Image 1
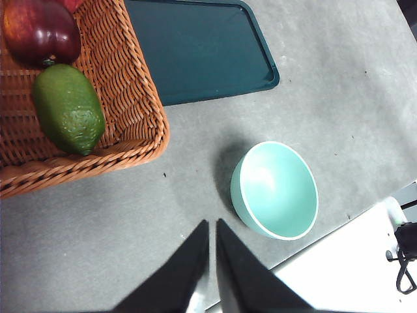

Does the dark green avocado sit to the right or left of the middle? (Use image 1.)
left
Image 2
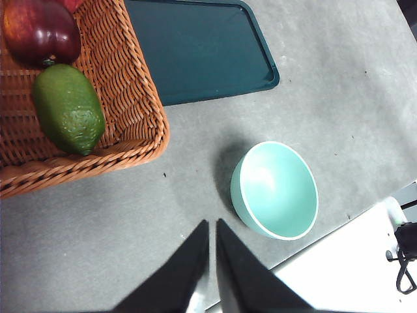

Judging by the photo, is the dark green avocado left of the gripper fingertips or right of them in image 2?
left
